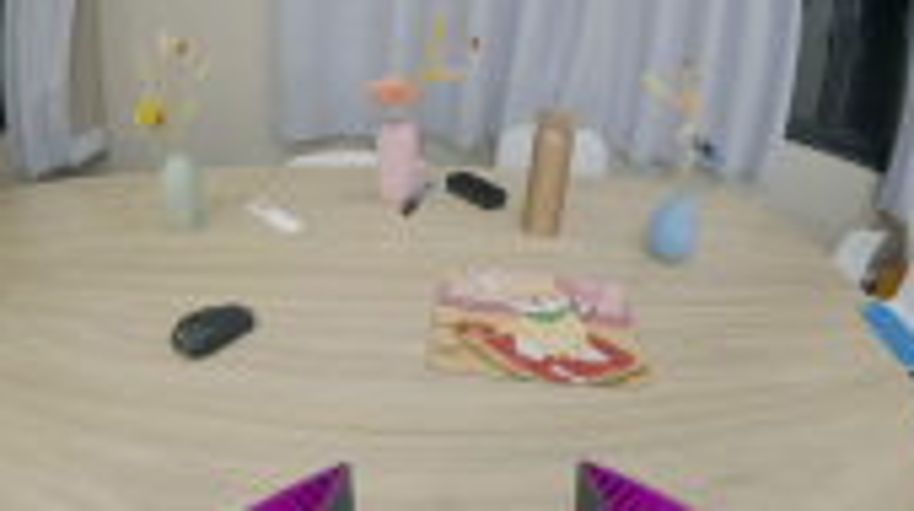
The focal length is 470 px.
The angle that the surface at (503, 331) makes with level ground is 1 degree.
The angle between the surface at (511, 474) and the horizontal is 0 degrees.
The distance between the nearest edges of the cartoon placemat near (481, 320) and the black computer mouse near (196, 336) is 21.3 cm.
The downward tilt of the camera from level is 31 degrees.
